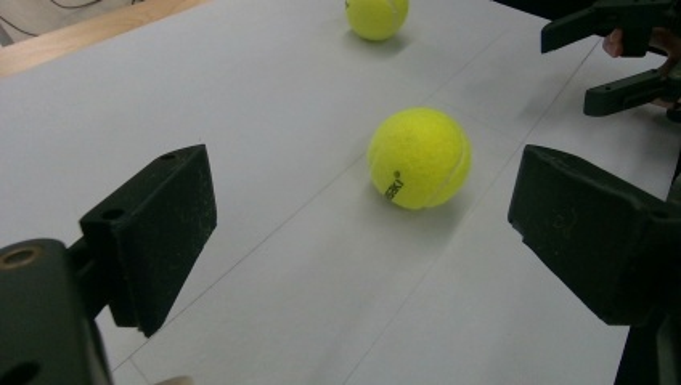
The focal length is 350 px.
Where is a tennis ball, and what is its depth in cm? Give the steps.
Location: (420, 146)
Opposite edges: (389, 197), (449, 118)
Size in pixels = √((449 - 389)² + (197 - 118)²) = 99 px
True size ≈ 6.1 cm
Distance from the camera = focal length · true size / size in pixels = 350 · 6.1 / 99 = 21.6 cm
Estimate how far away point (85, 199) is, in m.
0.235
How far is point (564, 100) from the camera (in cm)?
34.0
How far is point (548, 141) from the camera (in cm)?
30.1
